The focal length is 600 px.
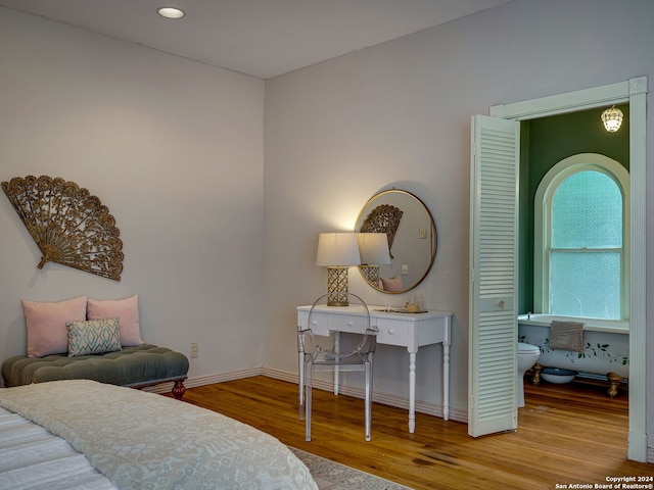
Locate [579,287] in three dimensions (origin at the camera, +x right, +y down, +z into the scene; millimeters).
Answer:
(2561, 429, 6066)

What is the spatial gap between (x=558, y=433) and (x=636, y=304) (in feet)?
3.49

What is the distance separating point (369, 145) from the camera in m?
4.81

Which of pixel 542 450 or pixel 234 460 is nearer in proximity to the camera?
pixel 234 460

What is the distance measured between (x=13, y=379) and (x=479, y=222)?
3.10m

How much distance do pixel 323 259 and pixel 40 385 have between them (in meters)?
2.50

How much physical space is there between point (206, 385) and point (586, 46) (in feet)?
12.7

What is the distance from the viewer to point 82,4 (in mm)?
3988

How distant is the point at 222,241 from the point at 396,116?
1.90 metres

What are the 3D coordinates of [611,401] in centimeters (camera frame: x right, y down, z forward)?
(228, 126, 481)

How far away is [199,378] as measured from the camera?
5145 millimetres

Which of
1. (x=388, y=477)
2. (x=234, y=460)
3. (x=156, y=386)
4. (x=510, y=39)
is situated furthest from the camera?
(x=156, y=386)

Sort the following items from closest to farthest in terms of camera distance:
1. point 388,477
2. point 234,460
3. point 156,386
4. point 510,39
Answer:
point 234,460 < point 388,477 < point 510,39 < point 156,386

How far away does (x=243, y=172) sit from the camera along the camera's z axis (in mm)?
5527

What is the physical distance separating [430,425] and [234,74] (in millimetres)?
3472

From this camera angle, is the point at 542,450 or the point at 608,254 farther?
the point at 608,254

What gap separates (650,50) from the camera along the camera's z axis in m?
3.34

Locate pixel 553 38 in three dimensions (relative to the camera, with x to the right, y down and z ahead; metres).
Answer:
(1.41, -1.29, 3.73)

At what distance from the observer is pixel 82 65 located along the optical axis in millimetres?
4434

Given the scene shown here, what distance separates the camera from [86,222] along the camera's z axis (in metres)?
4.41

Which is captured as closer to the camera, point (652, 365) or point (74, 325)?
point (652, 365)

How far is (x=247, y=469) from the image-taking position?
1594 millimetres

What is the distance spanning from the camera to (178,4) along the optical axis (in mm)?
3969
